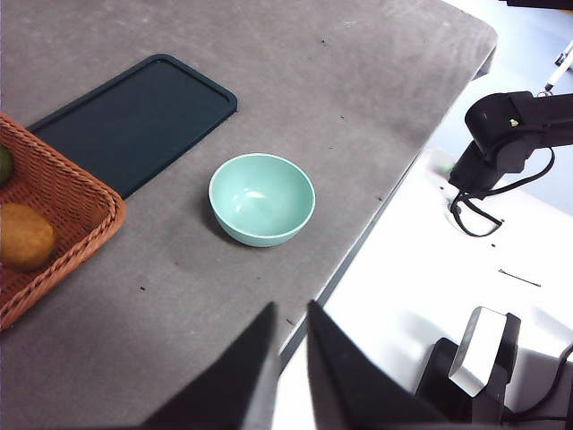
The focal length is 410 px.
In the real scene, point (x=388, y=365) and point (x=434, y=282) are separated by 12 cm, point to point.
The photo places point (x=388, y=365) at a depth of 42 cm.
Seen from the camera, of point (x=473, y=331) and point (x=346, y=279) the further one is point (x=346, y=279).
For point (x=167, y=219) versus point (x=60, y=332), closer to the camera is point (x=60, y=332).
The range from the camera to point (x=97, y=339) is 39 cm.
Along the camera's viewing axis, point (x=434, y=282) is 49 cm out.
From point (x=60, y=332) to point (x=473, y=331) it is 37 cm.
